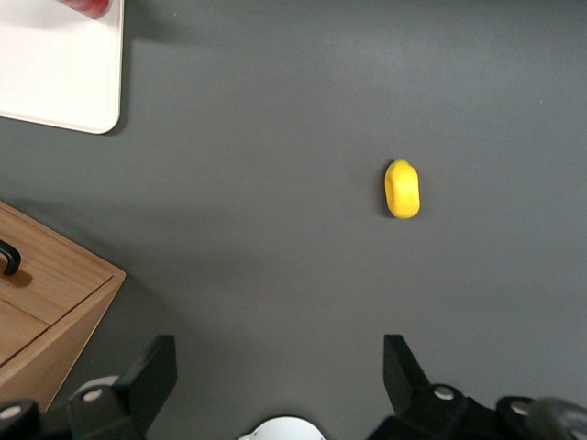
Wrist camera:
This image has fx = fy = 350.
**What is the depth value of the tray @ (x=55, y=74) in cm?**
48 centimeters

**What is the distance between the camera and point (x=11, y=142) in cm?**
51 centimeters

